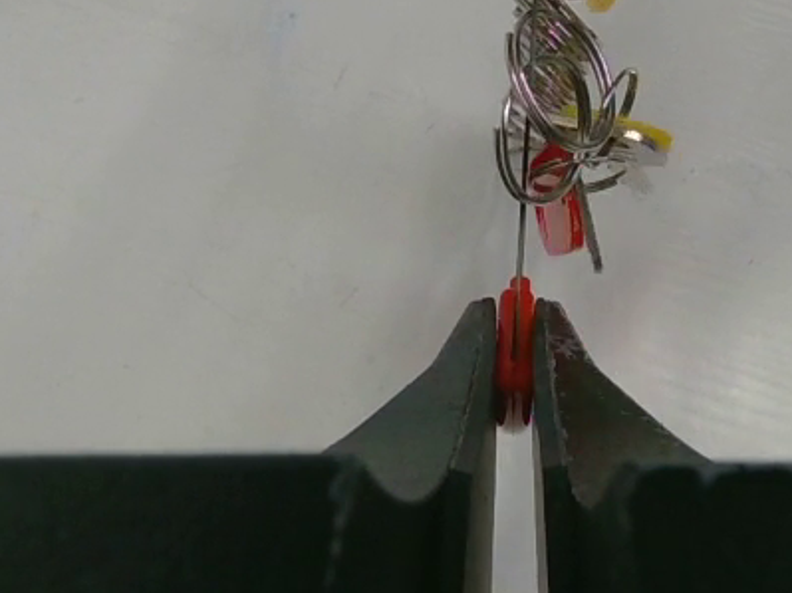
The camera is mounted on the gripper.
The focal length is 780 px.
Operator: whats the distance to the red clip @ column 513, row 365 from the gripper fingers
a. 13mm
b. 41mm
c. 73mm
d. 23mm
Robot: d. 23mm
